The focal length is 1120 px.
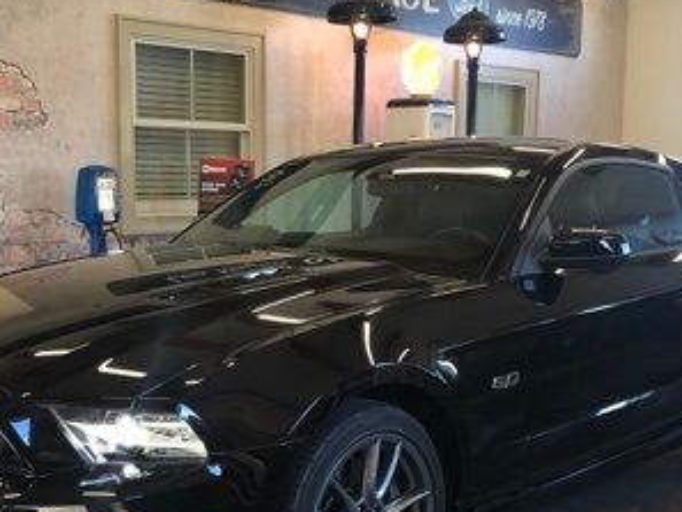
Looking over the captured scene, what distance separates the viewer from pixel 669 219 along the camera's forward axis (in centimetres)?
394

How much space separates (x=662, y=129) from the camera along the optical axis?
1105cm

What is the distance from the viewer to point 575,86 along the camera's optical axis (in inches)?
416

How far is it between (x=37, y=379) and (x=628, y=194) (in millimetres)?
2194

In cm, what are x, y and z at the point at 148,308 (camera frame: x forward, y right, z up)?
(268, -46, -13)

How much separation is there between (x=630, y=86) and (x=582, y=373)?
8.47m

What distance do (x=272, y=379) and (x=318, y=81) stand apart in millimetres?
5799

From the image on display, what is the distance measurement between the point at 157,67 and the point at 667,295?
14.0ft

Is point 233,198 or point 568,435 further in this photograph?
point 233,198

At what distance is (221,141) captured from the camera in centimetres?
754

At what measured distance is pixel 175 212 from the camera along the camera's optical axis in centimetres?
722

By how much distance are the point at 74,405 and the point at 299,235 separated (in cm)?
139

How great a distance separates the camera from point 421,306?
286cm

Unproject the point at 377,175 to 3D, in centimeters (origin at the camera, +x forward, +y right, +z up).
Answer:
(369, 12, 26)

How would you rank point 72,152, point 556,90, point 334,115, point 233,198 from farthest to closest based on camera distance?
point 556,90
point 334,115
point 72,152
point 233,198

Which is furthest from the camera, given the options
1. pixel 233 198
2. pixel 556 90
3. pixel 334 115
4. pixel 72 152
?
pixel 556 90

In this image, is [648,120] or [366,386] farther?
[648,120]

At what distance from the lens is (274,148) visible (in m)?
7.79

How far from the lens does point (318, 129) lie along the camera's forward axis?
8.12 meters

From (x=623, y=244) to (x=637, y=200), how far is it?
0.63 metres

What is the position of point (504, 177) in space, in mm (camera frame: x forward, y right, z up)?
(3428, 495, 234)

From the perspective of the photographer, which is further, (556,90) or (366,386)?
(556,90)

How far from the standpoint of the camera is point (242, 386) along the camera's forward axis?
242 centimetres
